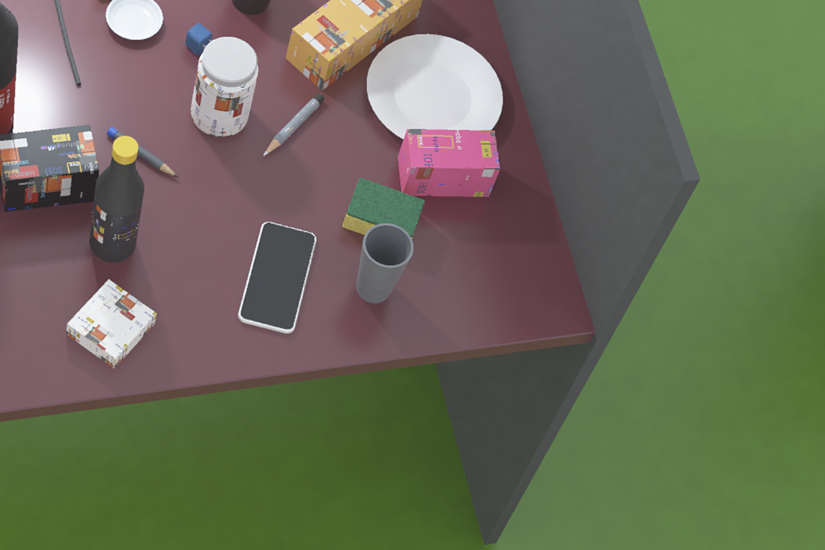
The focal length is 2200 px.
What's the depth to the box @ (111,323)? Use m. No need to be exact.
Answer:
2.8 meters
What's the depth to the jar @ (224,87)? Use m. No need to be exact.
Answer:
2.9 meters
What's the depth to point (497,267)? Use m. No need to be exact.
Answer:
2.9 meters
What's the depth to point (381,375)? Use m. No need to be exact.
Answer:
3.6 meters
